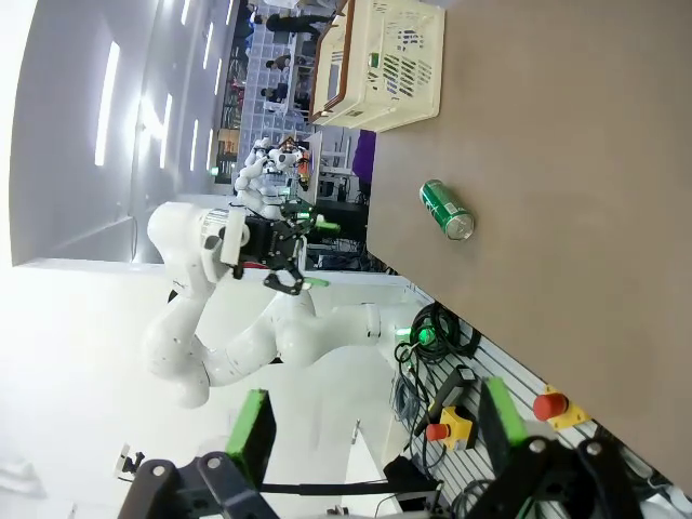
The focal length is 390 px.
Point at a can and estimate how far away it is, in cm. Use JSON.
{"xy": [446, 210], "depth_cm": 61.4}
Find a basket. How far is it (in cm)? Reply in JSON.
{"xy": [385, 60], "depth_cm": 68.2}
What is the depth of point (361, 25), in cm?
65.1
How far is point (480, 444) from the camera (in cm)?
73.1
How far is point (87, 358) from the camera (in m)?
1.659
